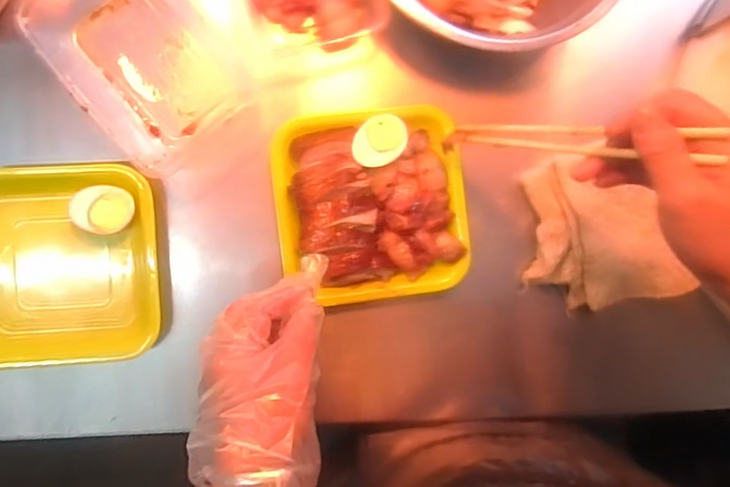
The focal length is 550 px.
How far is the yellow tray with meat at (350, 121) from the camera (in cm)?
45.2
